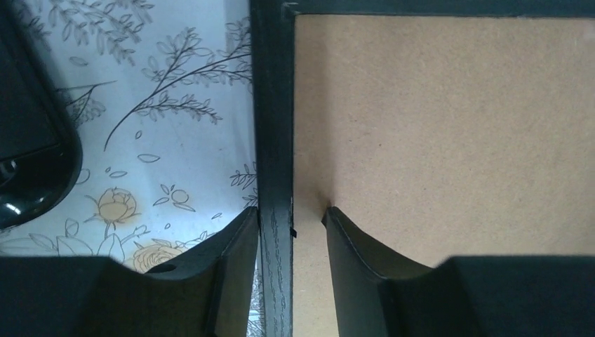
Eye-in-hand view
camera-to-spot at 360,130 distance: 14.2 cm
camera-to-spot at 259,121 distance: 13.3 cm
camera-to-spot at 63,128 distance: 11.0 cm
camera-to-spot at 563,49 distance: 13.6 cm
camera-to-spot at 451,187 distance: 16.1 cm
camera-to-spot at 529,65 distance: 13.8 cm
